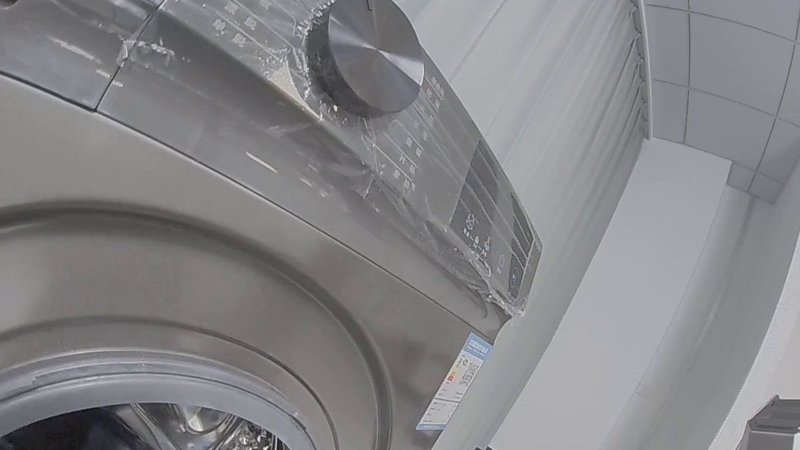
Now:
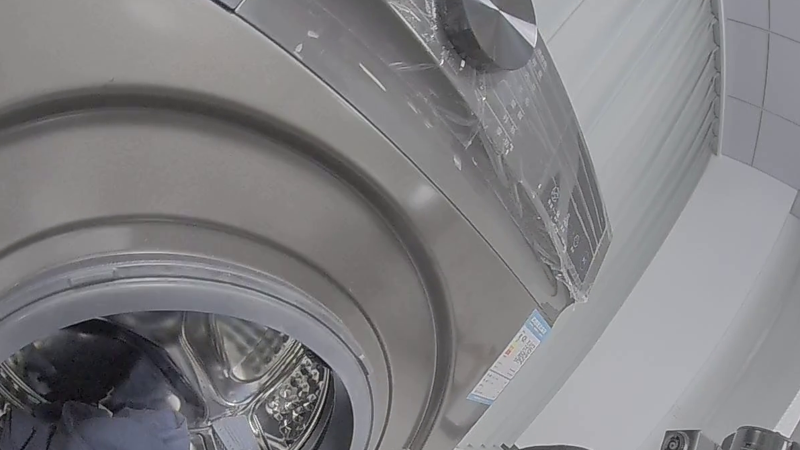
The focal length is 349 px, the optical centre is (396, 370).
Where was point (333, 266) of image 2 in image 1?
[250, 335]
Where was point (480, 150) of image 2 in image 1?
[380, 197]
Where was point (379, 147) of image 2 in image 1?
[272, 216]
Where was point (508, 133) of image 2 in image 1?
[407, 173]
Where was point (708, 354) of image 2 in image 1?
[663, 332]
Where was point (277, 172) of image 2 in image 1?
[175, 258]
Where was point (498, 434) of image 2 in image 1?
[468, 442]
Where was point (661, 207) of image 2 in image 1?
[598, 199]
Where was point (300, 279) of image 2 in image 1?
[219, 353]
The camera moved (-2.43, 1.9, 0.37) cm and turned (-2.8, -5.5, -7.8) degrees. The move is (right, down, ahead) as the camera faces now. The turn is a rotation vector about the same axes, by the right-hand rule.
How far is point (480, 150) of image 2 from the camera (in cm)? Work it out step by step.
Same point in image 1: (380, 197)
Lens distortion: too large to triangulate
Estimated depth: about 17.0 cm
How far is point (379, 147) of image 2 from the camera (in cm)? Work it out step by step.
Same point in image 1: (272, 216)
Lens distortion: too large to triangulate
Estimated depth: about 14.4 cm
